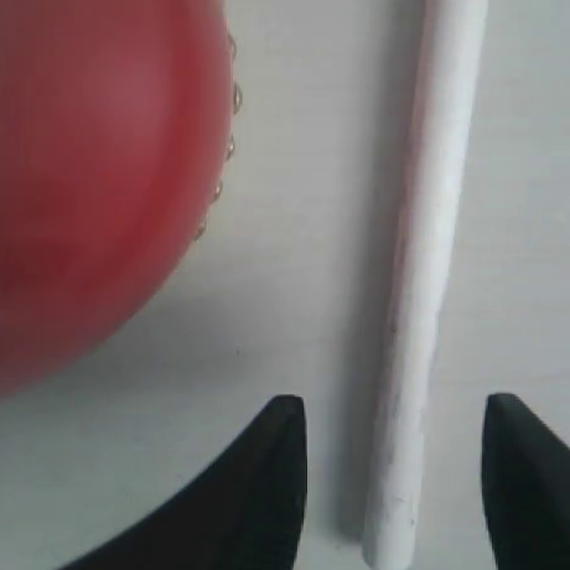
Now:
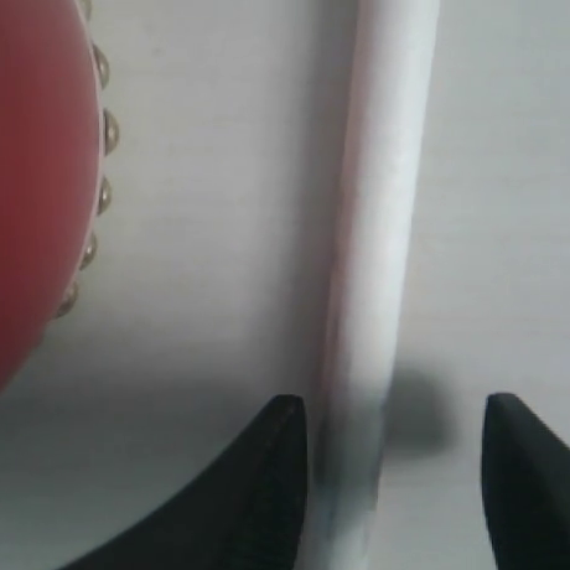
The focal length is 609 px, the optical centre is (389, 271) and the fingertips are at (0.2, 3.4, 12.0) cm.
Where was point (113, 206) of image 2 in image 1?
[235, 156]
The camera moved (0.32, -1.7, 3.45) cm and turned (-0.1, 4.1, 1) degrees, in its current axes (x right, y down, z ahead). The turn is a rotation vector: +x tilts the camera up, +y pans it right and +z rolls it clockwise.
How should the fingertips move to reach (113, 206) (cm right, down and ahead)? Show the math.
Same point in image 1: (235, 156)
Lens distortion: small
With the camera's turn undone = (235, 156) rotated by (0.1, -4.1, -1) degrees = (186, 156)
Parallax in x = 186 - 113 = 73 px
Pixels from centre = 186 - 389 = -203 px
Depth = (focal length * move right - pixels from centre * move ahead) / parallax = (609 * 0.32 - (-203) * 3.45) / 73 = (194.88 - (-700.35)) / 73 = 895.23 / 73 = 12.3 cm
Right of the camera = (x - centre x) * depth / focal length = (113 - 389) * 12.3 / 609 = -5.6 cm
Down from the camera = (y - centre y) * depth / focal length = (206 - 271) * 12.3 / 609 = -1.3 cm
Offset = (right, down, depth) - fingertips = (-5.6, -1.3, 12.3) - (0.2, 3.4, 12.0) = (-5.8, -4.7, 0.3) cm
If I closed now, would that point be between the fingertips? no
